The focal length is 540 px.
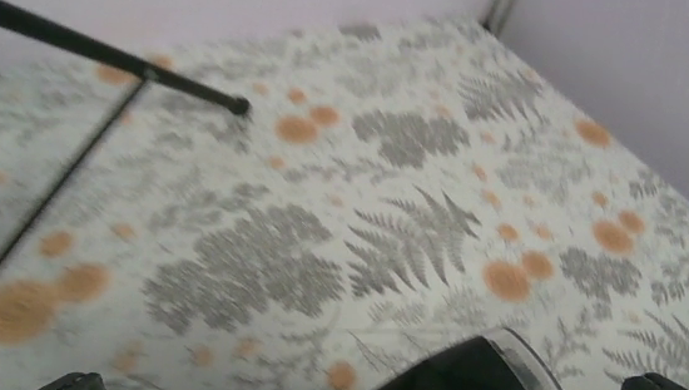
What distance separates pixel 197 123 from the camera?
1.650ft

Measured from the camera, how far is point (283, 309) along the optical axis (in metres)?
0.388

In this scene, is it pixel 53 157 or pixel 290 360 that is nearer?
pixel 290 360

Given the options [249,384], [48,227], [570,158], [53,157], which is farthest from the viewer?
[570,158]

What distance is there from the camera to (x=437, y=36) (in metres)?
0.726

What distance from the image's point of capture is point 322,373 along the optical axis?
36.1 centimetres

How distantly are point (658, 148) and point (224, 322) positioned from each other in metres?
0.577

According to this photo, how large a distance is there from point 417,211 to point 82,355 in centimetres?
28.8

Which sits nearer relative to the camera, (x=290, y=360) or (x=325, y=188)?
(x=290, y=360)

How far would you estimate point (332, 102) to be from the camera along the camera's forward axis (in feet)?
1.878

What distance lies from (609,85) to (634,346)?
0.391 metres

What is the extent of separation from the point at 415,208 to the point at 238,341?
20.3 centimetres

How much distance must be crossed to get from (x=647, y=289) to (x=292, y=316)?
328 millimetres

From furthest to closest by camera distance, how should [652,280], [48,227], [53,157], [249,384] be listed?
1. [652,280]
2. [53,157]
3. [48,227]
4. [249,384]

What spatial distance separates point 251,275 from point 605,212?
36.8 centimetres

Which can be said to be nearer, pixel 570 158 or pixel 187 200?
pixel 187 200

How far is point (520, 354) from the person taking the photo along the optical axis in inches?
6.61

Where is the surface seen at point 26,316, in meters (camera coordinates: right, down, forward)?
(-0.201, 0.077, 0.343)

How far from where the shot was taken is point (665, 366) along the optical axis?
428 mm

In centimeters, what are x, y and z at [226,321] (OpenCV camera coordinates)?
(-8.1, 8.7, 37.1)

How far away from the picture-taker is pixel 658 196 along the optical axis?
0.589 metres

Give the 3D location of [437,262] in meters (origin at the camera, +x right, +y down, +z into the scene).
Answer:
(0.078, 0.056, 0.450)

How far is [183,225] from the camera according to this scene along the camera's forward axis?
42.0 cm
